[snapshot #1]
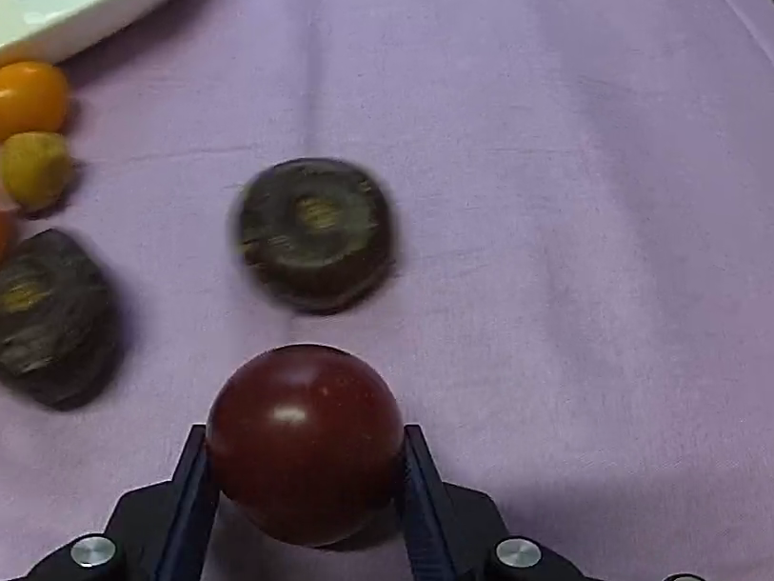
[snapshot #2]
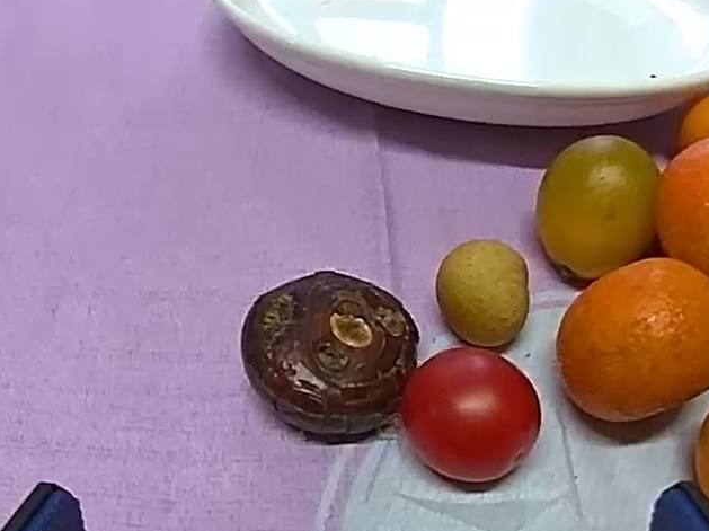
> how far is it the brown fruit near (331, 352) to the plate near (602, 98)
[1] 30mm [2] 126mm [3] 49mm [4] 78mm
2
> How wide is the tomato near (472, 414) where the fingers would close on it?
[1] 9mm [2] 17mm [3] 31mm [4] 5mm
3
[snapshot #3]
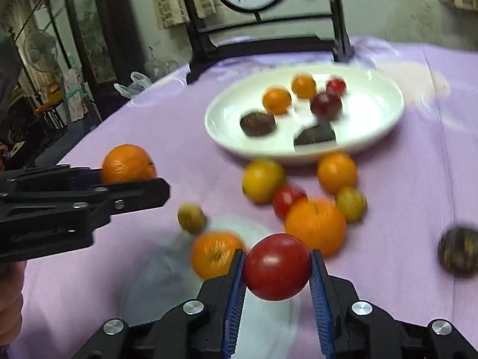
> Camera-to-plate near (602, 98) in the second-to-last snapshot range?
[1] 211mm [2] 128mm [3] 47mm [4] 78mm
1
